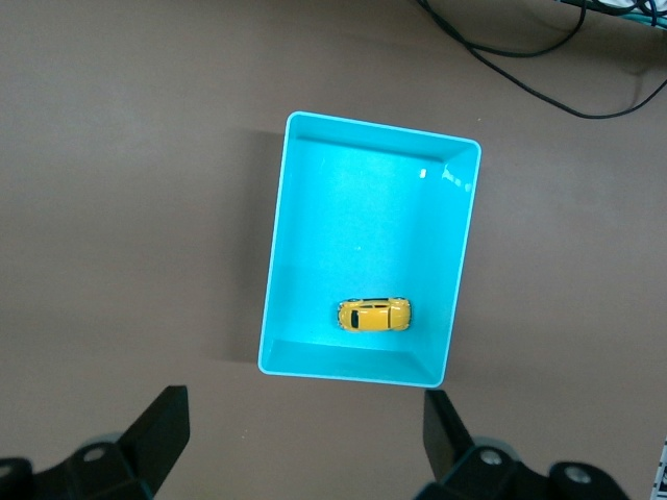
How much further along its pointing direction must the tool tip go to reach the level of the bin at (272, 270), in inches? 12.6in.
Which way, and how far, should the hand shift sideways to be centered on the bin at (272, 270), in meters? 0.062m left.
